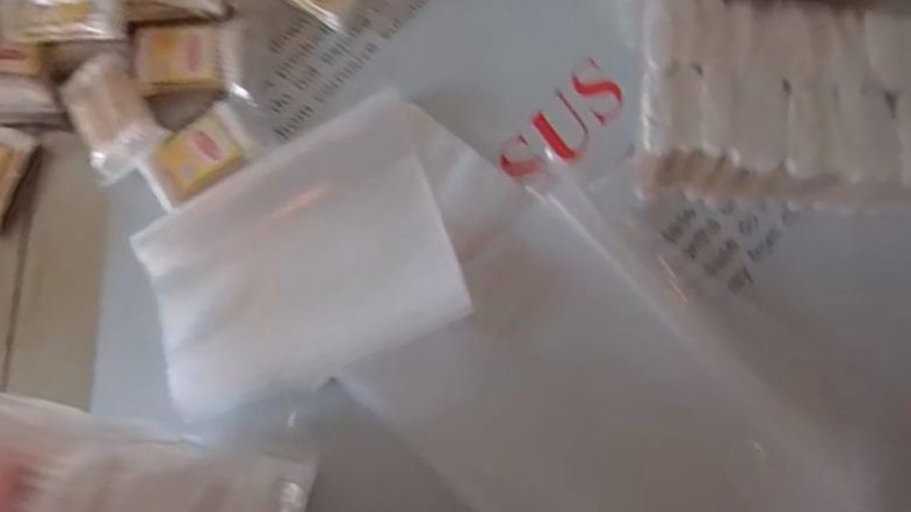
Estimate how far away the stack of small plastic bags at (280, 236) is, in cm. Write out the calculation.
Opposite edges: (162, 330), (436, 201)
Physical size ≈ 20.2 cm
Size in the image = √((436 - 162)² + (330 - 201)²) = 303 px
Focal length ≈ 670 px
Depth = focal length × physical size / size in the image = 670 × 20.2 / 303 = 44.7 cm
